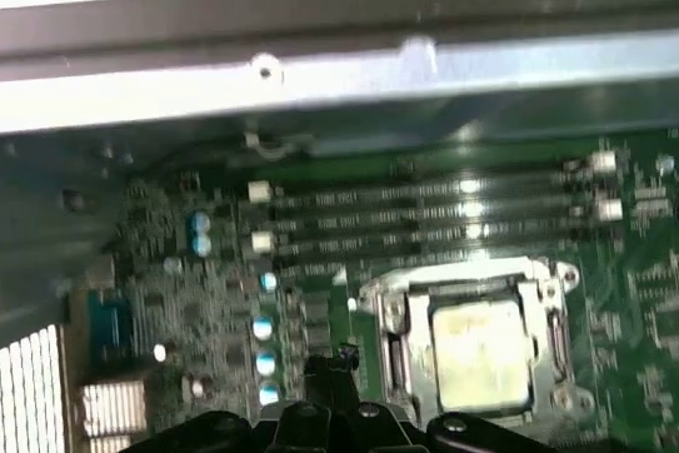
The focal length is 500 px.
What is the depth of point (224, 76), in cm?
7.3
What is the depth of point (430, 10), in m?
0.073
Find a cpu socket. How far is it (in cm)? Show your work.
Pixel: (472, 330)
Endpoints: (382, 365), (568, 344)
Size in pixels = sqrt((568 - 382)^2 + (365 - 344)^2) = 187 px
Real size: about 8.3 cm
Depth = focal length * real size / size in pixels = 500 * 8.3 / 187 = 22.2 cm
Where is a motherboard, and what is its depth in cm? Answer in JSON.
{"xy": [512, 283], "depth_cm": 21.8}
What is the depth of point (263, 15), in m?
0.073
